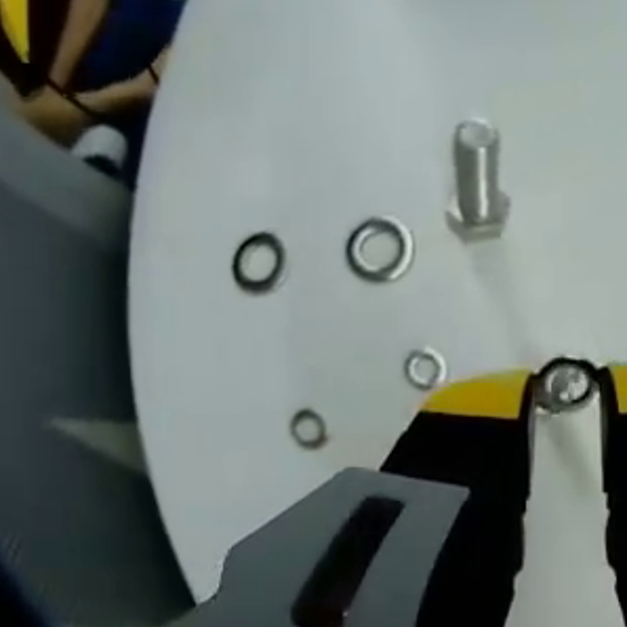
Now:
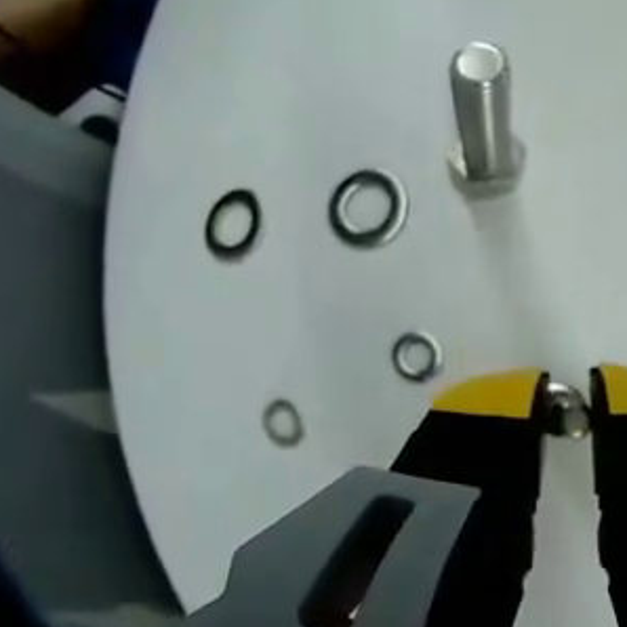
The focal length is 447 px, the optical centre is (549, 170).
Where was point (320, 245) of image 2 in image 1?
[338, 281]
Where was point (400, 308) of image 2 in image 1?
[410, 331]
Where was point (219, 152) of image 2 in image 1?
[241, 199]
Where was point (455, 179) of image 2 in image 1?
[452, 226]
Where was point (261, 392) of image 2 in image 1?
[287, 405]
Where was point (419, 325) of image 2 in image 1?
[426, 344]
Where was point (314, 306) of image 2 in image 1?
[335, 330]
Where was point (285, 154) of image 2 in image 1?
[303, 203]
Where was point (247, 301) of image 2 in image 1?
[273, 328]
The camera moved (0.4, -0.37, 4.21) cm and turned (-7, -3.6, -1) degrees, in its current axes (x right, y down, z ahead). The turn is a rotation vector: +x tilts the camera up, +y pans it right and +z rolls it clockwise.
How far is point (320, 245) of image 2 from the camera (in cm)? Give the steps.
Match in image 1: (338, 281)
Lens distortion: too large to triangulate
Estimated depth ≈ 17.0 cm
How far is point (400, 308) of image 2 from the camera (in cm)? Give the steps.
Match in image 1: (410, 331)
Lens distortion: too large to triangulate
Estimated depth ≈ 16.0 cm
